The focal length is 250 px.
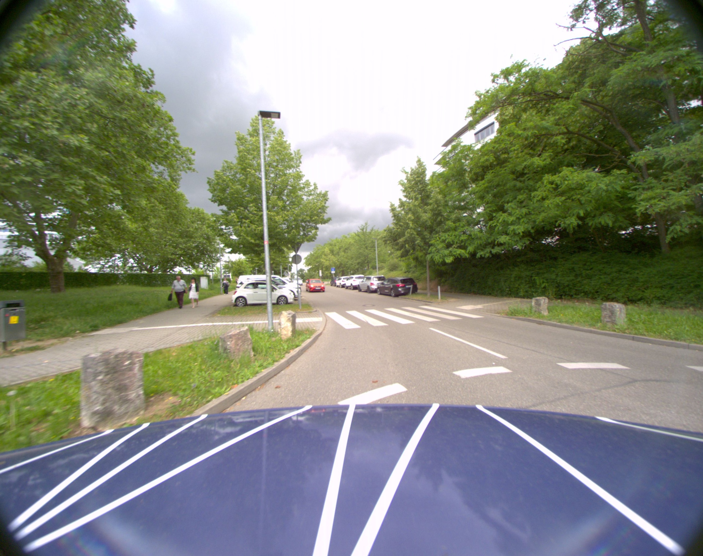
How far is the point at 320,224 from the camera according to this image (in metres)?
11.5

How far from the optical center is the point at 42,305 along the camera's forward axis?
11063 millimetres

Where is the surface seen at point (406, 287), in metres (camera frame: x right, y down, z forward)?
(3.87, 0.52, 17.78)

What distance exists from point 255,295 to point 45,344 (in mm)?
8189

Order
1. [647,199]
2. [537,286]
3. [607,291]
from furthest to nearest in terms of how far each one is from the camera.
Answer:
[537,286] → [607,291] → [647,199]

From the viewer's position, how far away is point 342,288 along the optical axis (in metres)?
32.7

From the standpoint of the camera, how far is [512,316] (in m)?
8.89

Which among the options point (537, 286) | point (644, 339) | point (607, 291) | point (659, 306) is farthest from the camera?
point (537, 286)

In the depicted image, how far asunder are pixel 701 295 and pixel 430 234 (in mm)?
11577

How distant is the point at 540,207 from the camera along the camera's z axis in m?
10.8

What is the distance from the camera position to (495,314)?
10.3 m

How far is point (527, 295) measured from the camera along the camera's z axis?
12.7 m

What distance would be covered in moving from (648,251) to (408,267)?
1816 centimetres

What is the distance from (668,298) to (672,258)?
2569 mm

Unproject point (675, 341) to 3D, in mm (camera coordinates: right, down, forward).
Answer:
(7084, 1333, 5415)

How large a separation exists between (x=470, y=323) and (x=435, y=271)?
1133 cm

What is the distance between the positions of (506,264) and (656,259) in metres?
5.75

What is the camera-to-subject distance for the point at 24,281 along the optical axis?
61.3 ft

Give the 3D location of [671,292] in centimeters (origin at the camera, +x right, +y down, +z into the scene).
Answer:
(1096, 40, 850)

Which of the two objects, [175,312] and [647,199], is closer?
[647,199]

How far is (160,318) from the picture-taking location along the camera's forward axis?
10793 mm

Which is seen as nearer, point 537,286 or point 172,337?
point 172,337

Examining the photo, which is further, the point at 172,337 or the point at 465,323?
the point at 465,323
